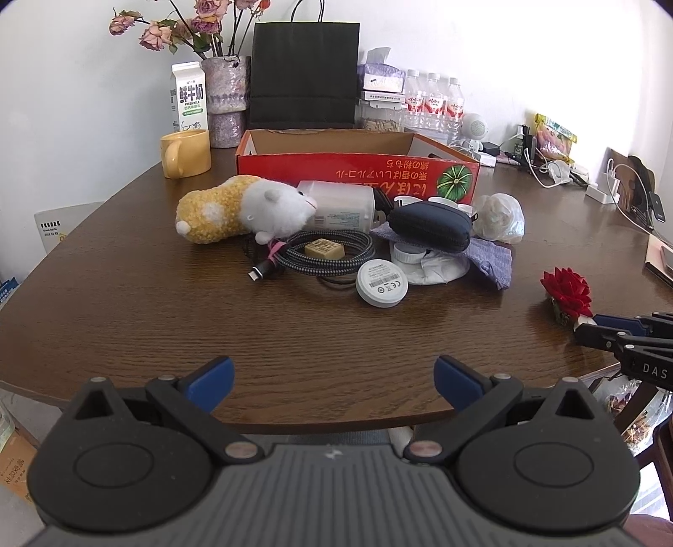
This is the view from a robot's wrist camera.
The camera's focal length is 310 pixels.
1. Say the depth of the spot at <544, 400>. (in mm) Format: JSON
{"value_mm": 74}
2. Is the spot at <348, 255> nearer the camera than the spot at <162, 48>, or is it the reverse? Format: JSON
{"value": "spot at <348, 255>"}
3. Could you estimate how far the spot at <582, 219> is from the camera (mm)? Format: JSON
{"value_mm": 476}
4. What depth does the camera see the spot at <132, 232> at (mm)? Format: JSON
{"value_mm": 326}
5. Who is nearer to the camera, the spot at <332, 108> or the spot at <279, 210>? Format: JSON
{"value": "spot at <279, 210>"}
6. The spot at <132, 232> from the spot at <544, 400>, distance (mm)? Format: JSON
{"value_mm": 412}
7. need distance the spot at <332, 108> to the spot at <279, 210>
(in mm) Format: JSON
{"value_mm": 540}
